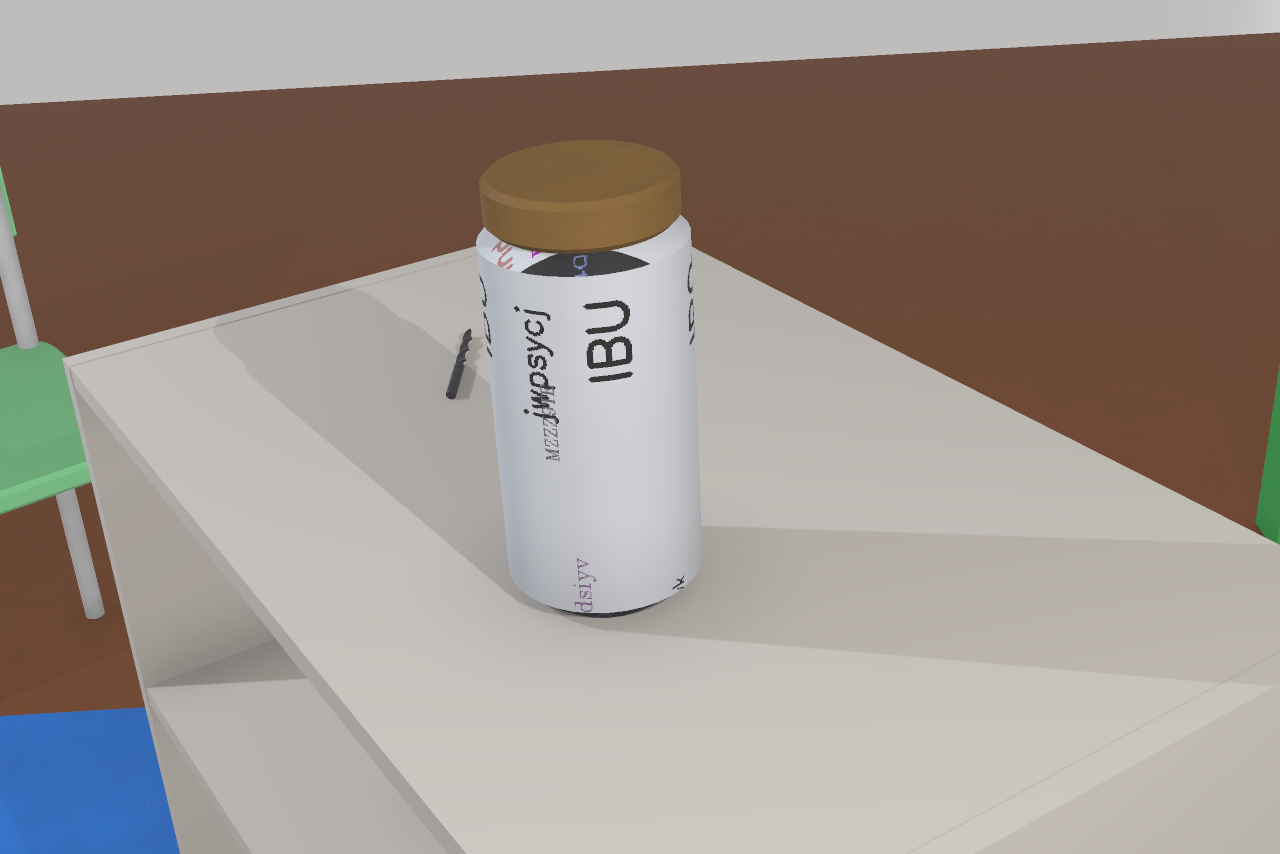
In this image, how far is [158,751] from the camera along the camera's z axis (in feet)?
2.596

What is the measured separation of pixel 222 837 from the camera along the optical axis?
0.829 meters

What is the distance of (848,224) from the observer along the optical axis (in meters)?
3.810

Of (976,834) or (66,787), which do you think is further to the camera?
(66,787)

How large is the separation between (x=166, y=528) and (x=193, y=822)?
168 millimetres

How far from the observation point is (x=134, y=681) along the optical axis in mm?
2351

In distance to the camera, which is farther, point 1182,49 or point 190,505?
point 1182,49

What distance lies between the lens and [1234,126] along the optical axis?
14.114 ft

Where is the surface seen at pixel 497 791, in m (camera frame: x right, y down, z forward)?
(-0.038, 0.098, 0.438)

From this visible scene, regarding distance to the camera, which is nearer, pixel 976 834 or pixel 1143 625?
pixel 976 834

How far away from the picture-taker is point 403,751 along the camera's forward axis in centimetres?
45.5

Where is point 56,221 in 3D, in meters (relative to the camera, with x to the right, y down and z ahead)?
(-1.469, -0.517, 4.087)

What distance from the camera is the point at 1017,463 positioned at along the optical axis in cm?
58.0

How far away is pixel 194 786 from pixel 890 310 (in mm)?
2700

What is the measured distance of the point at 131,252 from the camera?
3.871 meters

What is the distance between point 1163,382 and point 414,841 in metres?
2.600

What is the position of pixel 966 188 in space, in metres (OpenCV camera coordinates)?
(0.802, -0.585, 3.985)

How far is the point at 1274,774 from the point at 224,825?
537mm

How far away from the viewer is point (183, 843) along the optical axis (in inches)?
32.15

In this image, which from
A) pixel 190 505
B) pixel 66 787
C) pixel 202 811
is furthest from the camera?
pixel 66 787

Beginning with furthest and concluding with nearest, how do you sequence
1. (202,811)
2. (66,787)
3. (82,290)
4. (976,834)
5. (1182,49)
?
(1182,49)
(82,290)
(66,787)
(202,811)
(976,834)

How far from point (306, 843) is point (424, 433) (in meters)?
0.185

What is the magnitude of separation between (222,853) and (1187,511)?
526 mm
